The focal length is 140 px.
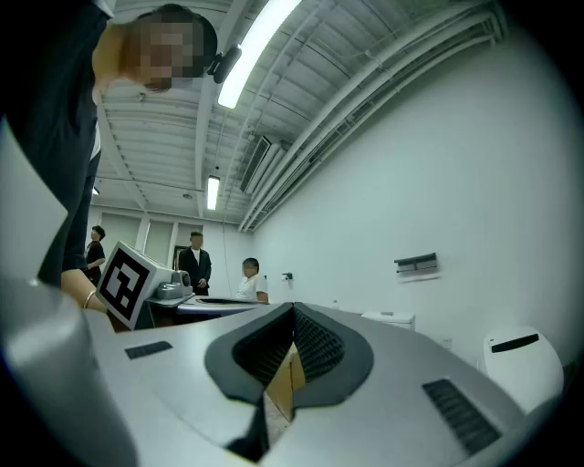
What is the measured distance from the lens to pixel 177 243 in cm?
324.0

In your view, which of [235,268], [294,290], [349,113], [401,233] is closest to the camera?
[401,233]

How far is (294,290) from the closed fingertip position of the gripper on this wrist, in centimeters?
212.5

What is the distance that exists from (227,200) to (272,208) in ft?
3.940

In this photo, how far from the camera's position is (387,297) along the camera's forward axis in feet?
3.013

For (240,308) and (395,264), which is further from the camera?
(395,264)

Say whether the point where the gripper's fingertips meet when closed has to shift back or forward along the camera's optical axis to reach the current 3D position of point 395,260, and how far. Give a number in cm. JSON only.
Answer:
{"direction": "forward", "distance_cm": 74.4}

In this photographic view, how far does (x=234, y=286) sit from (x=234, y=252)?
3.294ft

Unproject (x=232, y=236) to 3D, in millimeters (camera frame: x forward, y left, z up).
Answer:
(4001, 1866, -102)

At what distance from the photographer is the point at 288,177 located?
2231mm

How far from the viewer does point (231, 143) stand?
1.761 m

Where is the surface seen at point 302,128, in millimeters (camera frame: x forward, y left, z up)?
(1637, -128, 1466)

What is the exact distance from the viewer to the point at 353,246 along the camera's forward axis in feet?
4.218

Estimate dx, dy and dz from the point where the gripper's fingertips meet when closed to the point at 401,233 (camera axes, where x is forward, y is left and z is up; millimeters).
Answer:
(799, -850, 49)

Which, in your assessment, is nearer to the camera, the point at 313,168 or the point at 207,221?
the point at 313,168

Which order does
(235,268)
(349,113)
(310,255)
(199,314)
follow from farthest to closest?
(235,268) → (310,255) → (349,113) → (199,314)

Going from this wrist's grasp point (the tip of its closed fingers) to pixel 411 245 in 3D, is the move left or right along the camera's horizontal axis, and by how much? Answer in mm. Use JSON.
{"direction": "right", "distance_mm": 880}

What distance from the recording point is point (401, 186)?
0.930 metres

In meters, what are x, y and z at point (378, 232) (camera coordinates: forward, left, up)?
(1.085, -0.738, 0.011)

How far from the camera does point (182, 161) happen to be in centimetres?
185.1

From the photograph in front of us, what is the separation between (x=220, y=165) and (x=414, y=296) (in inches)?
120.63

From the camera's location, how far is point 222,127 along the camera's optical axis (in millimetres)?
1468

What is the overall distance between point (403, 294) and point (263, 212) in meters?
3.218

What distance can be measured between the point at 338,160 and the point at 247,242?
11.357 ft

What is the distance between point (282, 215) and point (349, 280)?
184.3cm

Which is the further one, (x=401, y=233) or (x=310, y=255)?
(x=310, y=255)

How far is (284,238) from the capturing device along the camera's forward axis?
100.26 inches
